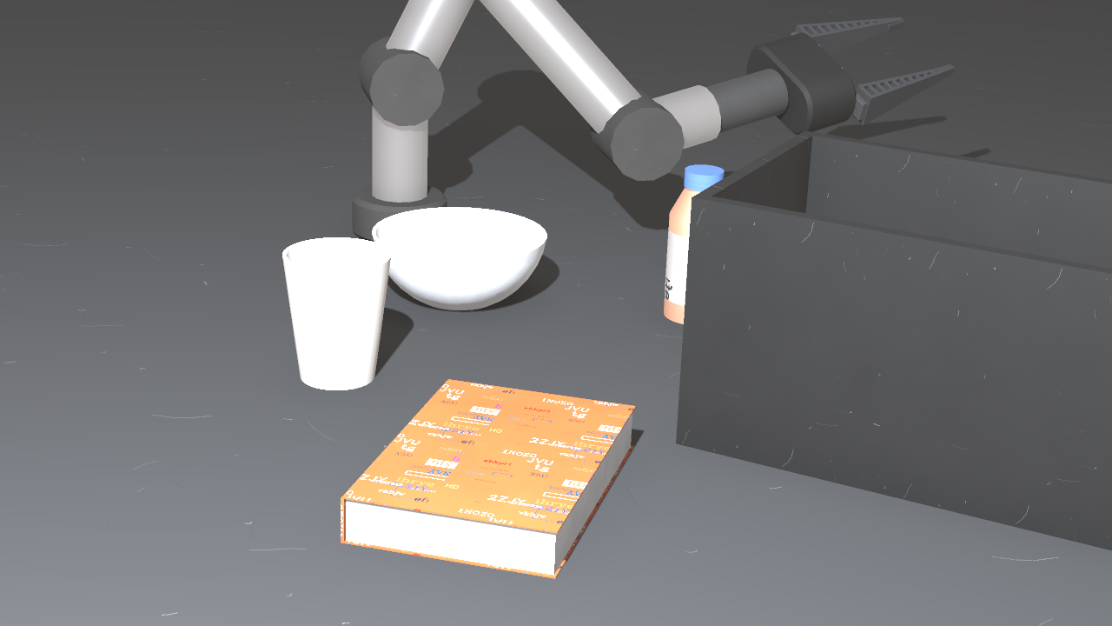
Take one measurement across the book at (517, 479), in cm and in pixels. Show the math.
Actual span ≈ 14.0 cm
Opposite edges: (378, 456), (605, 494)
Span in pixels = sqrt((605 - 378)^2 + (494 - 456)^2) = 230 px
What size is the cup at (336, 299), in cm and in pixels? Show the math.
Actual span ≈ 11.1 cm
Opposite edges: (336, 237), (336, 389)
Span in pixels = 389 - 237 = 152 px
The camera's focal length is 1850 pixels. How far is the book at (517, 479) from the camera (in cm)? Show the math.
Depth = focal length * actual span / span in pixels = 1850 * 14.0 / 230 = 112.6 cm
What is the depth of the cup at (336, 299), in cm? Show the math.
Depth = focal length * actual span / span in pixels = 1850 * 11.1 / 152 = 135.1 cm
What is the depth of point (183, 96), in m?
2.057
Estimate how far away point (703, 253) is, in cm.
117.5
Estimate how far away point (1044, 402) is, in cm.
109.6
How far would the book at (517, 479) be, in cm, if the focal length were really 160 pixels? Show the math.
Depth = focal length * actual span / span in pixels = 160 * 14.0 / 230 = 9.7 cm
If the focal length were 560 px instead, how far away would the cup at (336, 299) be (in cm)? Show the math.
Depth = focal length * actual span / span in pixels = 560 * 11.1 / 152 = 40.9 cm
